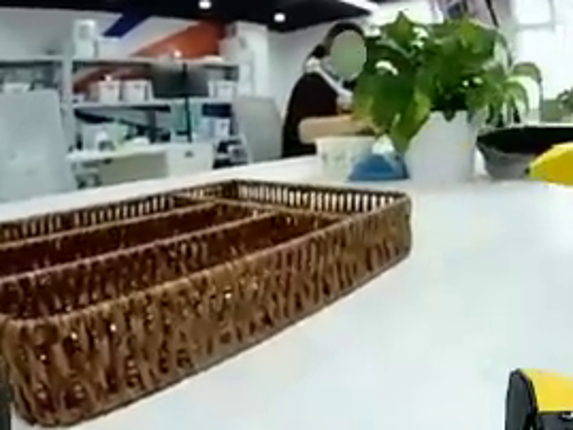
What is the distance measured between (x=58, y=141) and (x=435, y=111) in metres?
0.823

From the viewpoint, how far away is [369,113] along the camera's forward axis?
75.9 centimetres

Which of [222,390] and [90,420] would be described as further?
[222,390]

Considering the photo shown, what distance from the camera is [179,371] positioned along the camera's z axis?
0.203 meters

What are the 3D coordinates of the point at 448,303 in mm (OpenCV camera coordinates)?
(108, 61, 286)

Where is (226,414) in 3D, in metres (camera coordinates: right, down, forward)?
(-0.024, 0.084, 0.175)

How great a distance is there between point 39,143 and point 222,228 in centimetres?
79.8

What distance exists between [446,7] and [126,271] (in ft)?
7.586

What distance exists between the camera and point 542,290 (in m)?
0.287

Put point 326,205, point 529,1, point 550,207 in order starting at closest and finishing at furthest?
point 326,205 < point 550,207 < point 529,1

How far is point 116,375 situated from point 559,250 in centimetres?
37.5

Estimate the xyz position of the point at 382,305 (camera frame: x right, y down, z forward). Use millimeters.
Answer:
(63, 61, 291)

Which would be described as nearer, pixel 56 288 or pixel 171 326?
pixel 171 326

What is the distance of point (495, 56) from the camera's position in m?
0.673

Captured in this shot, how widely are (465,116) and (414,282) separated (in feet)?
1.686

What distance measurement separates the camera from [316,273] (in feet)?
0.908

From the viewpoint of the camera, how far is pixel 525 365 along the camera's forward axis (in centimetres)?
19.8

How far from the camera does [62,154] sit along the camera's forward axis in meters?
0.957

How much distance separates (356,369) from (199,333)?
78 millimetres

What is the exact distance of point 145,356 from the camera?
19.1 cm

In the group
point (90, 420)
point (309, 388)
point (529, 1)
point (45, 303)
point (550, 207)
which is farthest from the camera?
point (529, 1)

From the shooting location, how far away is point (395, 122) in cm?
75.1

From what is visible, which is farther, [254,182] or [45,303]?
[254,182]
